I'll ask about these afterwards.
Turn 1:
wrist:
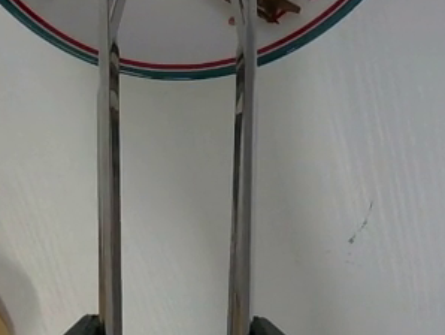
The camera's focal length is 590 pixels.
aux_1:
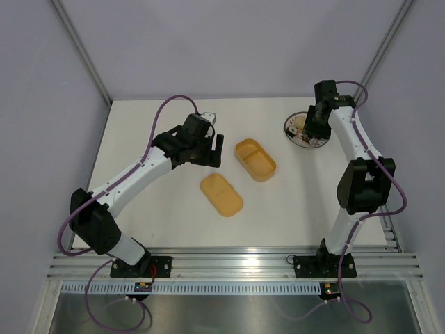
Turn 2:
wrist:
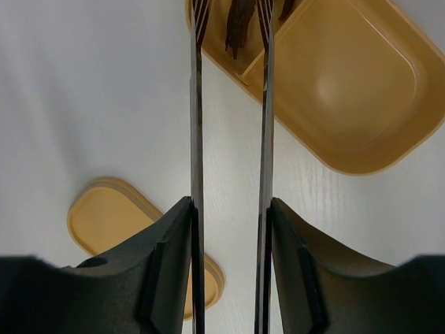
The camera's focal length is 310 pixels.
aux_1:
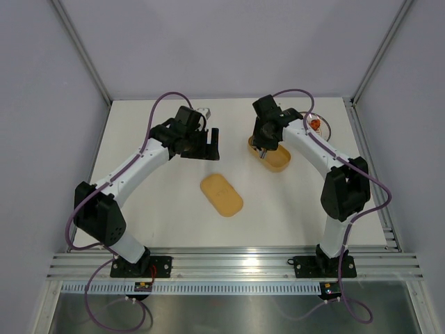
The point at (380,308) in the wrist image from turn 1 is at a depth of thirty centimetres.
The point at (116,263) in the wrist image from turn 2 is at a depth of seven centimetres.
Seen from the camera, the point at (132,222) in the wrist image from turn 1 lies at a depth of twenty-nine centimetres.
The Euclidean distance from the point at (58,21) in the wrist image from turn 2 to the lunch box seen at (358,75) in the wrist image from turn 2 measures twenty-six centimetres.
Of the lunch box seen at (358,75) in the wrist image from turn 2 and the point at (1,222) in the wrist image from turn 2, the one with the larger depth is the point at (1,222) in the wrist image from turn 2.
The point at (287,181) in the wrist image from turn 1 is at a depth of twenty-eight centimetres.
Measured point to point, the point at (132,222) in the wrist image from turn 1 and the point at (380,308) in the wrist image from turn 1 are fourteen centimetres apart.
